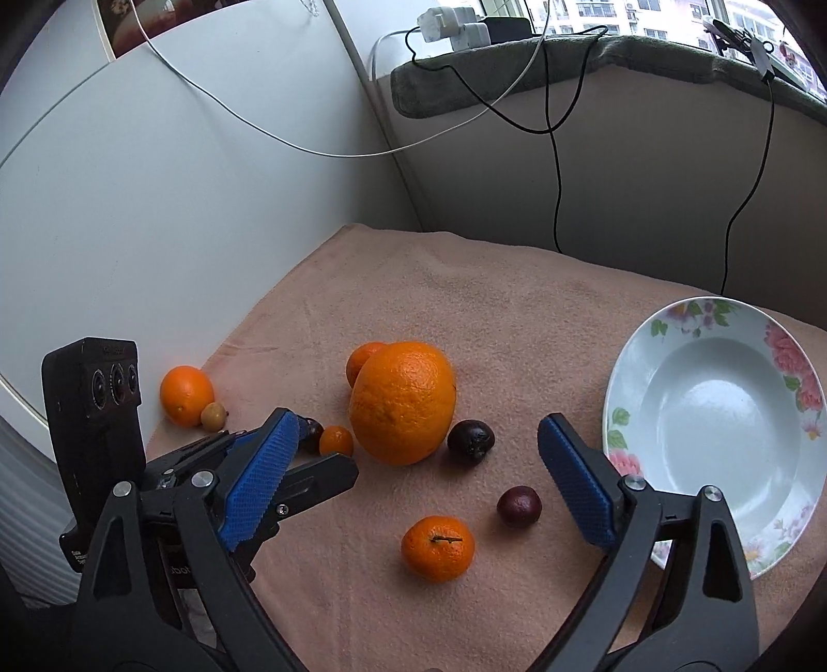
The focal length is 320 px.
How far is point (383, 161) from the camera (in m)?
0.460
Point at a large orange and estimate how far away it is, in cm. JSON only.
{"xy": [403, 400], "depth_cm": 15.0}
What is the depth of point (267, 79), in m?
0.272
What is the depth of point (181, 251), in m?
0.273
